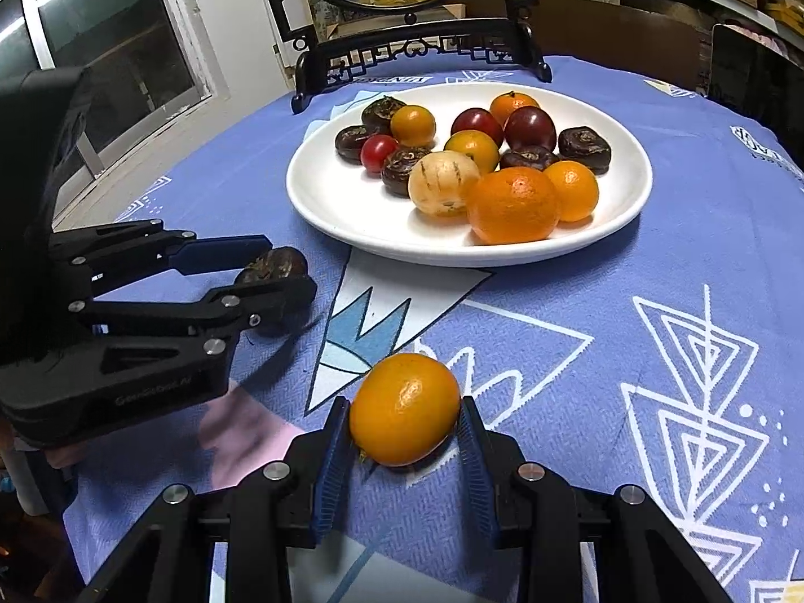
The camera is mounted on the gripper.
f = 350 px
The distance from the camera to the small orange citrus at <405, 408> is 10.3 centimeters.
The true width of the small orange citrus at <405, 408> is 3.3 centimeters.
